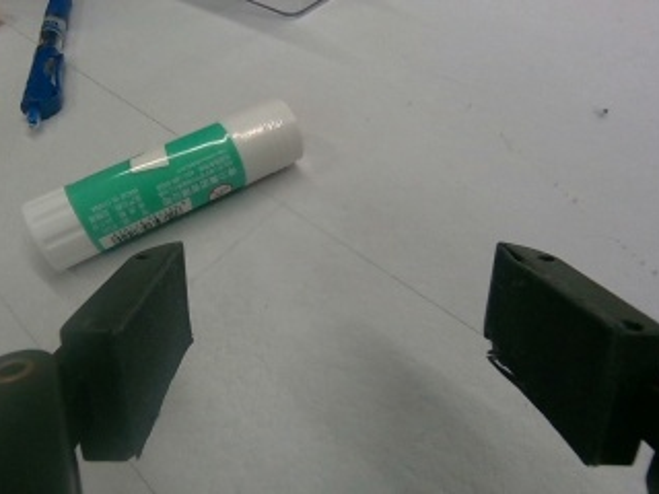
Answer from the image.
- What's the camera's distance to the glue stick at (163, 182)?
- Somewhere near 5.7 in.
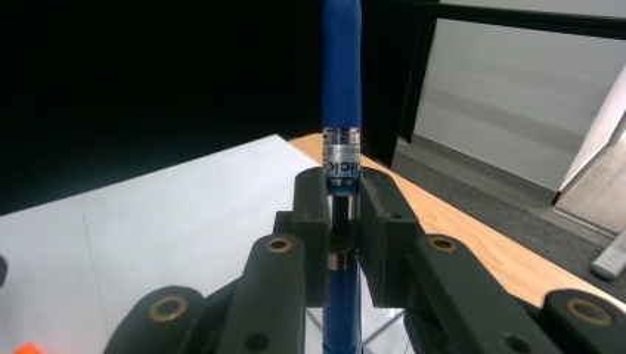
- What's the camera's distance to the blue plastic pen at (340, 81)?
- Somewhere near 3.7 in.
